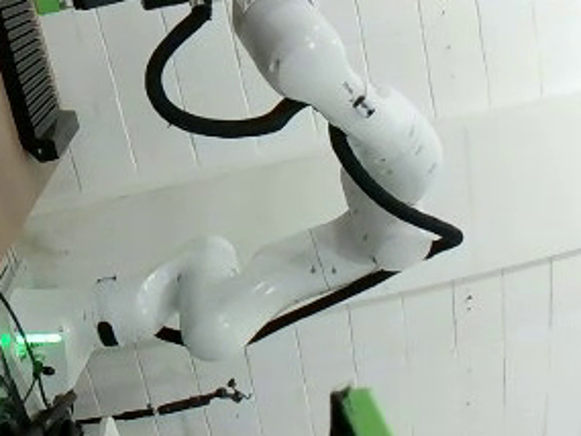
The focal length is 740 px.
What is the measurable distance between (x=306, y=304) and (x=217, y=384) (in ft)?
4.827

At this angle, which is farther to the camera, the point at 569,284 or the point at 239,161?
the point at 569,284

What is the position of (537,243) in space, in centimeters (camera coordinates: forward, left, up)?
(254.4, -88.6, -9.4)

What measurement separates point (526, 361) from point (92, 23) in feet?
6.579

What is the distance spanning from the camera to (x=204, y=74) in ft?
7.203

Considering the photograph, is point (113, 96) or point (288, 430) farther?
point (288, 430)

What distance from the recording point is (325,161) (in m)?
2.253

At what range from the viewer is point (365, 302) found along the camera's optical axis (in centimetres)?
256.0

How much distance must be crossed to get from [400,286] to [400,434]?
2.128 ft

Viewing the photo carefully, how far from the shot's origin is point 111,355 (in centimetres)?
240.0

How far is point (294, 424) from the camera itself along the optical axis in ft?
8.880

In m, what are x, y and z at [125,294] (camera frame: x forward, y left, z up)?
(1.165, 0.264, -0.125)

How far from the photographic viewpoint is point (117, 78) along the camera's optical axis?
2.157 m

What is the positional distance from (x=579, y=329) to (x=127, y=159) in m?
1.830

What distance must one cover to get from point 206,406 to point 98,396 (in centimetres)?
40.5

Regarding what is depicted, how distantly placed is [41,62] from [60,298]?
0.385 metres

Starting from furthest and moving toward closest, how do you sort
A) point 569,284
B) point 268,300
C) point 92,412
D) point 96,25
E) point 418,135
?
point 569,284, point 92,412, point 96,25, point 268,300, point 418,135

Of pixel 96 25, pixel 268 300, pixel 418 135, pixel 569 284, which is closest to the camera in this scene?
pixel 418 135

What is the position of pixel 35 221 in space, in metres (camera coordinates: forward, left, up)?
(2.196, 0.789, -0.013)

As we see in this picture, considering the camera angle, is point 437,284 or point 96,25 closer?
point 96,25

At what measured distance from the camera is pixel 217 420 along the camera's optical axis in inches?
104.69

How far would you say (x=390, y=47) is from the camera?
2249 millimetres

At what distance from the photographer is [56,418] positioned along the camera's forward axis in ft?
3.937
